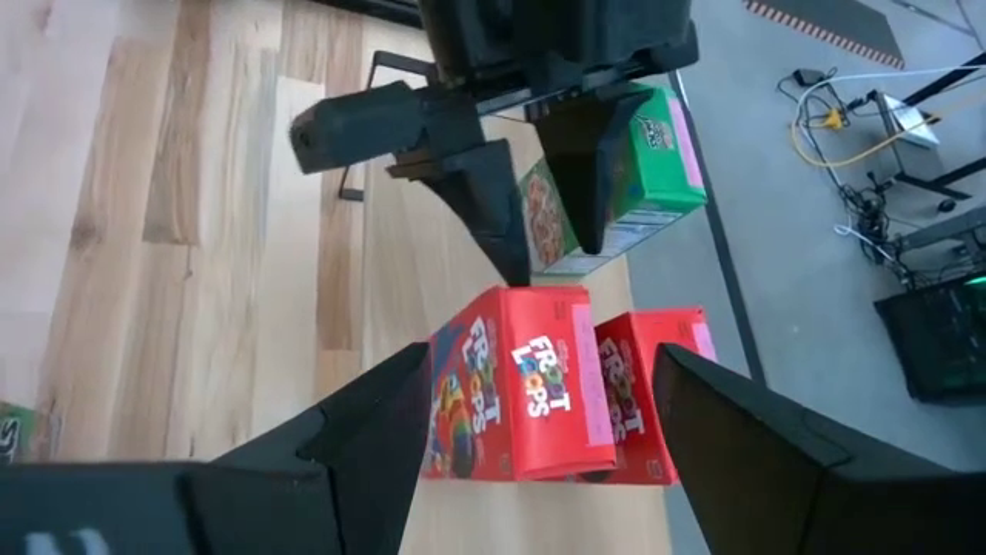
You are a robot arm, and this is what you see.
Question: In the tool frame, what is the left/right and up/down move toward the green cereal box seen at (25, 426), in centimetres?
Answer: 28.3 cm left, 12.2 cm down.

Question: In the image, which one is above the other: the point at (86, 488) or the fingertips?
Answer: The fingertips.

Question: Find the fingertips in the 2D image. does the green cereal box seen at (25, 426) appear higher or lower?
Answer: Lower.

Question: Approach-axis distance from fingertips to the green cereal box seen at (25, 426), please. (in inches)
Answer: About 5.5 in.

